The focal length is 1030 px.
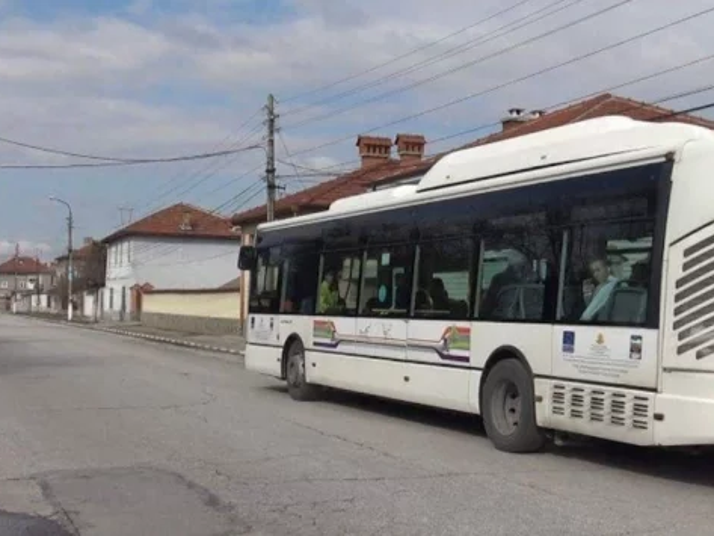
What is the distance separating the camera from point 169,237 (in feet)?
251

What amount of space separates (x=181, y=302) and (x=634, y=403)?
4637 cm

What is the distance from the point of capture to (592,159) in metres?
10.2

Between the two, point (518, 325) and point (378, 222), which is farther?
point (378, 222)

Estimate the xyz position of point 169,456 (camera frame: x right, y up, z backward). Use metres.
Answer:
(-1.92, -1.93, -10.60)

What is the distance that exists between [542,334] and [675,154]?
92.0 inches

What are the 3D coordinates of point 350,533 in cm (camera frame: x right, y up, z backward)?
(-4, -184, -716)

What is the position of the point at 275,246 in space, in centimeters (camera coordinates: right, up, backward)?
(-139, 36, -1765)

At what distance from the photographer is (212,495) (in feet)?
27.9

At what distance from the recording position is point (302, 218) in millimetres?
16658

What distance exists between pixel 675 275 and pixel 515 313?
2354mm

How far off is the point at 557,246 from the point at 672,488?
8.73 ft

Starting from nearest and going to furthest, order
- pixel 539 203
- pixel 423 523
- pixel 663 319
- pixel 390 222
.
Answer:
pixel 423 523, pixel 663 319, pixel 539 203, pixel 390 222

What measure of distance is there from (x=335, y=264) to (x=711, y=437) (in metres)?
7.69

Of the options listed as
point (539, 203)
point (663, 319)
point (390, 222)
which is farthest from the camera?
point (390, 222)

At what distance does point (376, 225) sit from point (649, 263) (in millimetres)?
5539

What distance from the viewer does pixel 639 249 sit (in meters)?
9.29

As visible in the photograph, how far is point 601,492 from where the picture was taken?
8685 millimetres

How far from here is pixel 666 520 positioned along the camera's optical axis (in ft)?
24.9

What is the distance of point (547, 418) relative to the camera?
10298 millimetres

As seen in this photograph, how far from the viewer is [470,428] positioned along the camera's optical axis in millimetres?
13103
